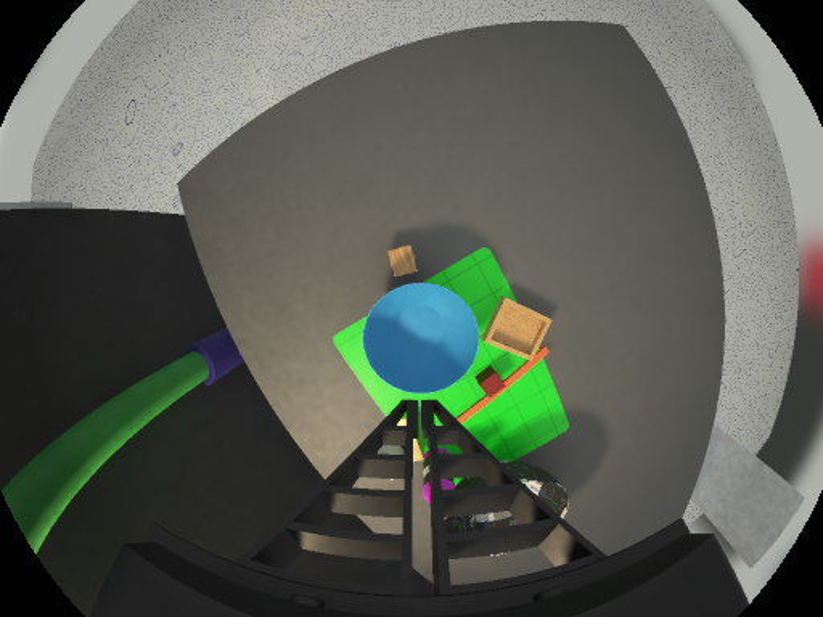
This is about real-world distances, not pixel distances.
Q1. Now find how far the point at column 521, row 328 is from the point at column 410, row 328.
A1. roughly 0.175 m

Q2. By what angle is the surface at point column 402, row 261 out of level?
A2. roughly 0 degrees

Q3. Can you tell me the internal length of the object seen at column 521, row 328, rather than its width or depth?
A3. roughly 0.074 m

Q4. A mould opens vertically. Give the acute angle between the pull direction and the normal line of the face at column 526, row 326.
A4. roughly 1 degree

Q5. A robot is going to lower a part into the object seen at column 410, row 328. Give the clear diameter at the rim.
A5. roughly 0.150 m

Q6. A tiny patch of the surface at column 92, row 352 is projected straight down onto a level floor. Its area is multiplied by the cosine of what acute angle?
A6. roughly 90 degrees

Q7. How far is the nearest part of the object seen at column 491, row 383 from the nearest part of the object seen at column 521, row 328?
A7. roughly 0.035 m

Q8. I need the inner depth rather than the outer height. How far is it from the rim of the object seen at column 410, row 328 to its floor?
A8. roughly 0.066 m

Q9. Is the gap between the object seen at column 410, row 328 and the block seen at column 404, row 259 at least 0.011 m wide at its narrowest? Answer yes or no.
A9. yes

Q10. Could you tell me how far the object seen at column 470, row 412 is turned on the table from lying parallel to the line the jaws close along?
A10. roughly 43 degrees

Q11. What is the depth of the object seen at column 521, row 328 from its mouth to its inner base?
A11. roughly 0.013 m

